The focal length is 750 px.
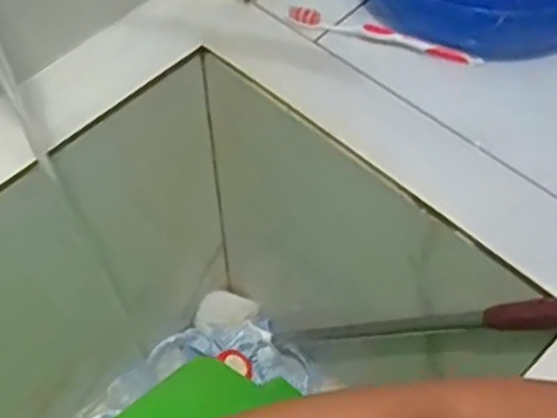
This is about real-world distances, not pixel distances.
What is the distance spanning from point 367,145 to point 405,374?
27.0 cm

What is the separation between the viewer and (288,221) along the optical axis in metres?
0.822

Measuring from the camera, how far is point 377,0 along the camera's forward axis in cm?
70.7

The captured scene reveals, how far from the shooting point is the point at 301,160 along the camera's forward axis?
710 millimetres

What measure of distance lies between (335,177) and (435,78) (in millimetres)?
125

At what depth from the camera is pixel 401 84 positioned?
681 mm

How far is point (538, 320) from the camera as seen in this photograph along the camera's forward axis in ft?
1.810

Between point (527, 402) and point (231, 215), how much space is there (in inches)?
24.30

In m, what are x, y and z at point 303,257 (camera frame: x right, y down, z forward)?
(0.027, 0.056, 0.857)

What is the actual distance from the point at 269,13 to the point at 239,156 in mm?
158

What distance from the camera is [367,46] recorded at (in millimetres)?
687

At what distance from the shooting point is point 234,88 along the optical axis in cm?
71.4

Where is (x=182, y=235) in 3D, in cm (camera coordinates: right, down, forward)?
(-11.8, 3.4, 90.8)

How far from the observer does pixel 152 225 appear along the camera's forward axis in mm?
844

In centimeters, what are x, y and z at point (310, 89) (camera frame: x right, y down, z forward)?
(2.6, -10.3, 67.3)

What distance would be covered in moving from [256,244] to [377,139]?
1.029 feet

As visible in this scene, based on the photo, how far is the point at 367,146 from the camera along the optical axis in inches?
24.90
